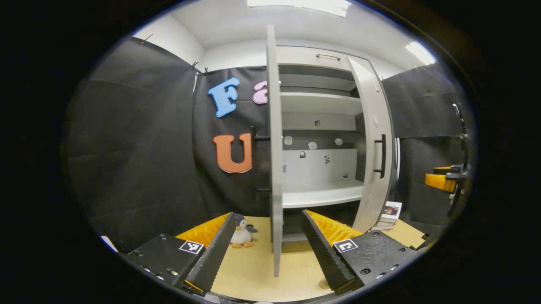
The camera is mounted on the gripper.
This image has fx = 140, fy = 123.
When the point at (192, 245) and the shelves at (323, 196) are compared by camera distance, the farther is the shelves at (323, 196).
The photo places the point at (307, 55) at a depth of 0.394 m.
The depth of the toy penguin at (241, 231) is 0.584 m.
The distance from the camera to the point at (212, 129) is 0.941 m.
